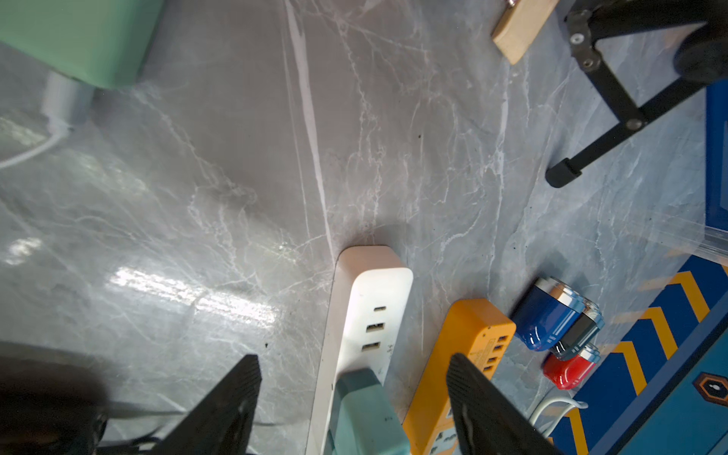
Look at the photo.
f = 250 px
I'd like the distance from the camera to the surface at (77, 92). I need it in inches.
The surface at (77, 92) has a depth from the camera of 3.0 in.
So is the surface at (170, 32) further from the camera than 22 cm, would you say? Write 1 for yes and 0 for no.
0
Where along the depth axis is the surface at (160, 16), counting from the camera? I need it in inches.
From where the picture was taken, the surface at (160, 16) is about 3.5 in away.
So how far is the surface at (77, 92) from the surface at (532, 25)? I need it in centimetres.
The surface at (77, 92) and the surface at (532, 25) sit about 20.2 cm from each other.
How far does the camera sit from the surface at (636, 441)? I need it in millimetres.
The depth of the surface at (636, 441) is 464 mm.
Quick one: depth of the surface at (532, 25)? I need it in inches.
From the lens, the surface at (532, 25) is about 5.5 in away.
